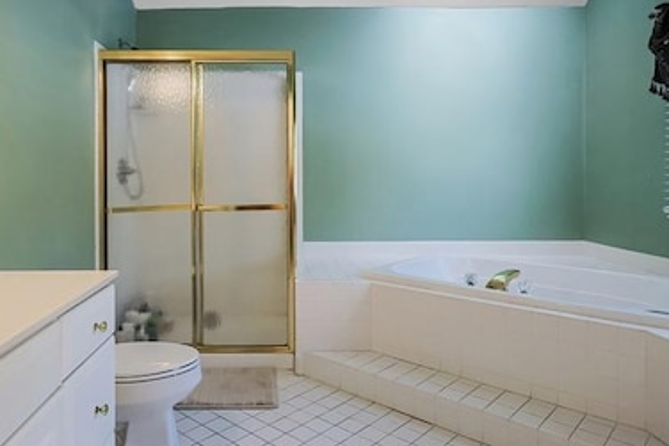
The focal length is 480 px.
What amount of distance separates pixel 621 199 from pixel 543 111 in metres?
0.79

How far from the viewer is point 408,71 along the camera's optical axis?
3.50 m

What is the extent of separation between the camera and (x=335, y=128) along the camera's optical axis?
3468 mm

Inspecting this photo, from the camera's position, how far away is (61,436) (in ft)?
3.38

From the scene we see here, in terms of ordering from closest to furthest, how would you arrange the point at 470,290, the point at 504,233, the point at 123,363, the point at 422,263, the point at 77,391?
1. the point at 77,391
2. the point at 123,363
3. the point at 470,290
4. the point at 422,263
5. the point at 504,233

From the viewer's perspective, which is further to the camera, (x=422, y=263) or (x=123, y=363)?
(x=422, y=263)

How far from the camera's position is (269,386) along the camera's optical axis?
2.55 meters

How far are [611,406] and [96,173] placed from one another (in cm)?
262

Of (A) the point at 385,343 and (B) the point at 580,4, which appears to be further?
(B) the point at 580,4

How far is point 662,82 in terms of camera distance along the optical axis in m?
2.76

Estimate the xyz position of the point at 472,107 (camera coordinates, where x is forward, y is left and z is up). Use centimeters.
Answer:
(357, -97, 85)

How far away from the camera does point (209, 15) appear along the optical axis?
10.7 ft

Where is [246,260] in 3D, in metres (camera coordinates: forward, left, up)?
(2.80, 0.54, -0.21)

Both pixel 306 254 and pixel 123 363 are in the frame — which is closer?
pixel 123 363

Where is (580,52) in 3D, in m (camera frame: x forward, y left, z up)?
(3.61, -1.74, 1.25)

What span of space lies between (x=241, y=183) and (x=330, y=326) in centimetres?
96

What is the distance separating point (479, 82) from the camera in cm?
356

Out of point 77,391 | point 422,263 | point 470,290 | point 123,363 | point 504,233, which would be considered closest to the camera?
point 77,391

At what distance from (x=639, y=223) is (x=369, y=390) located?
1989 millimetres

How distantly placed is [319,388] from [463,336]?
790 mm

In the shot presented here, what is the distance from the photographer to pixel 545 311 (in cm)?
230

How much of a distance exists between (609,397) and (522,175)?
1.85m

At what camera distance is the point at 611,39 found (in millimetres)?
3330
